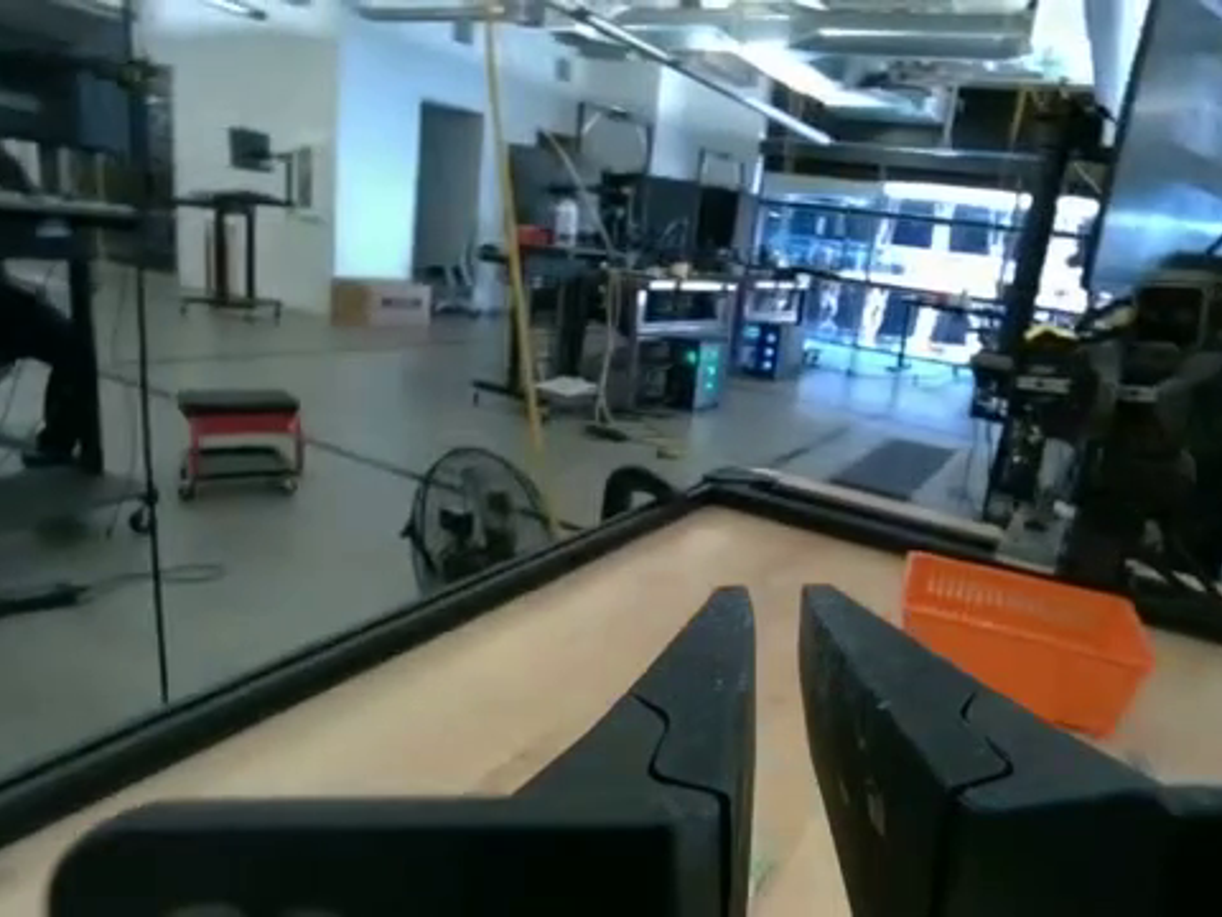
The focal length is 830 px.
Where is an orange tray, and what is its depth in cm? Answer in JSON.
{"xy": [1047, 661], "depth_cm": 49.5}
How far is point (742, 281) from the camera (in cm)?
496.7
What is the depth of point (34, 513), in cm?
238.0
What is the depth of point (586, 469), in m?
3.84
